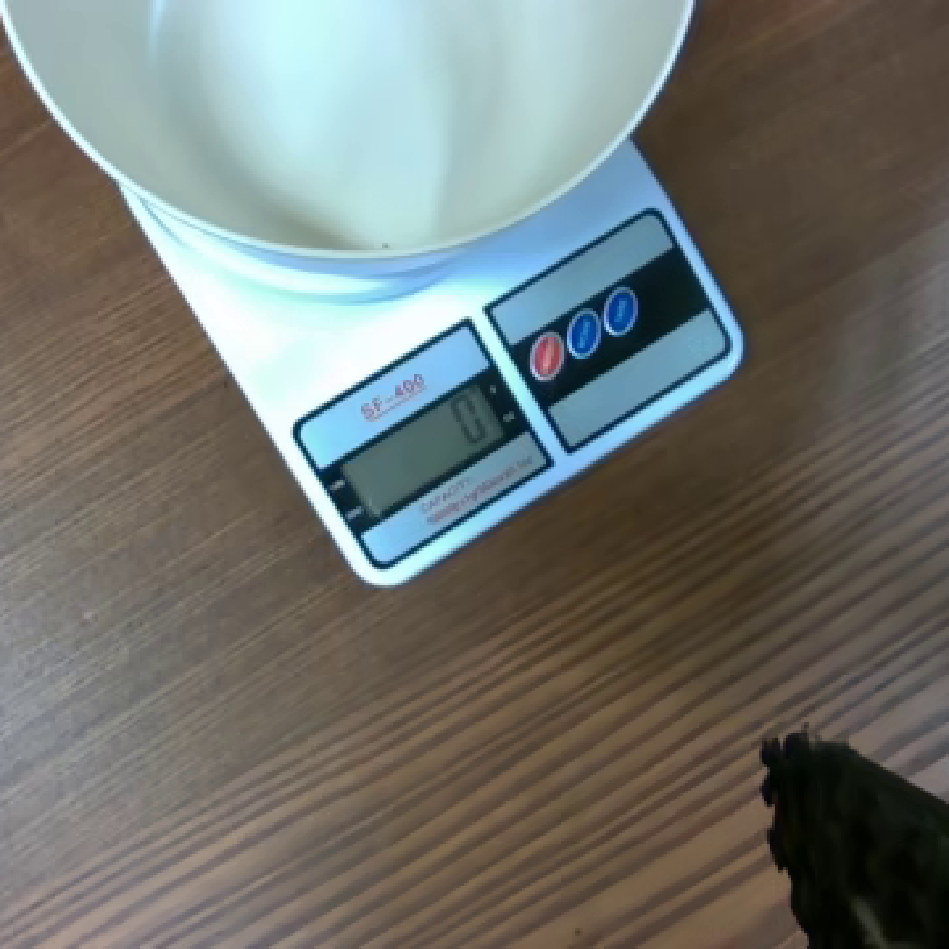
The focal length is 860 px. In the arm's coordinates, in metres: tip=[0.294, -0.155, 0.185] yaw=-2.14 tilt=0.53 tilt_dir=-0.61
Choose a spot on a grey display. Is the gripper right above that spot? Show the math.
Grey display: pixel (454, 431)
Spot straight below the gripper: (377, 618)
Offset right in the picture ≈ 0.024 m
Offset up in the picture ≈ 0.063 m
Picture right, in the arm's axes = (cos(yaw), sin(yaw)) = (cos(-2.14), sin(-2.14)) = (-0.539, -0.842)
Picture up, in the arm's axes = (-sin(yaw), cos(yaw)) = (0.842, -0.539)
Move = offset right × picture right + offset up × picture up = 0.024 × (-0.539, -0.842) + 0.063 × (0.842, -0.539) = (0.040, -0.054) m
Target = tip + move = (0.294, -0.155) + (0.040, -0.054) = (0.334, -0.209) m
Length of the move = √(0.040² + (-0.054)²) = 0.067 m
Lined up (within 0.02 m)? 0.067 ≥ 0.02, so no
